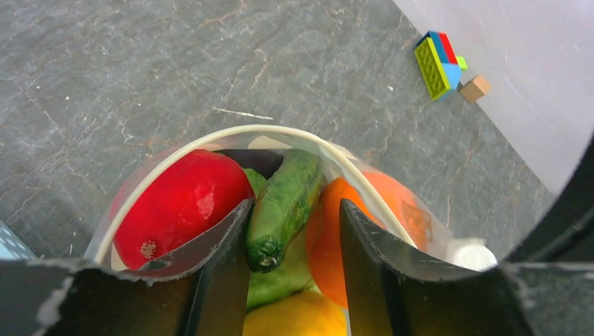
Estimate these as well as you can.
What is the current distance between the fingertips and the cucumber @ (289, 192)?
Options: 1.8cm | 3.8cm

1.8cm

